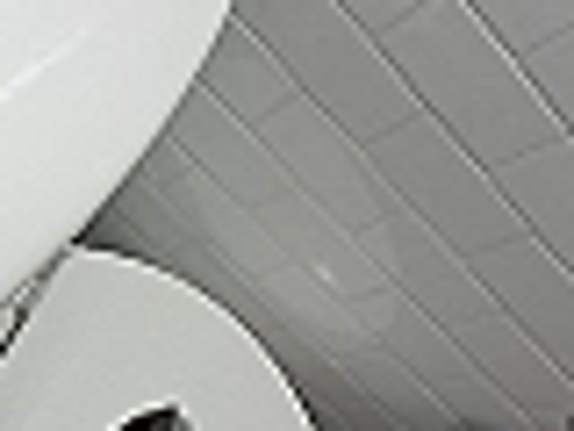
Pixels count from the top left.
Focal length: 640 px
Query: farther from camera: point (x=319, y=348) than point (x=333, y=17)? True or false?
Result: true
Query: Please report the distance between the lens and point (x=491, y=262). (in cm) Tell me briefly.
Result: It's 60.6 cm away.
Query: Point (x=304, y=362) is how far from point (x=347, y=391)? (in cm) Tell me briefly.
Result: Somewhere around 6.6 cm.
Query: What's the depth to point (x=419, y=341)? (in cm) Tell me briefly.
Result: The depth is 71.3 cm.
